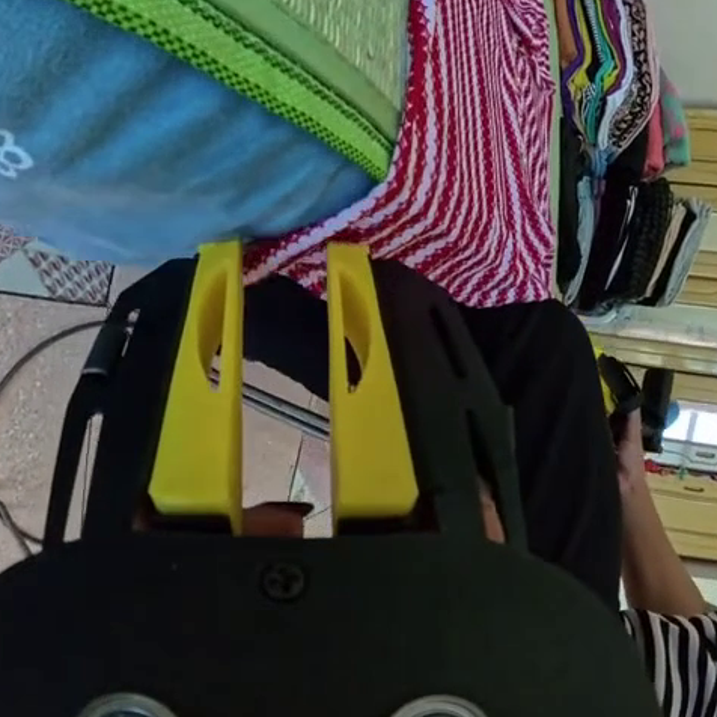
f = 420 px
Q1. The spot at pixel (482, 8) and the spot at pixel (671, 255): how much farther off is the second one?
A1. Around 1.035 m.

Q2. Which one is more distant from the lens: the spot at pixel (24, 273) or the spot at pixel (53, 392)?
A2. The spot at pixel (53, 392).

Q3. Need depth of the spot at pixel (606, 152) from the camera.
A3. Around 1.249 m.

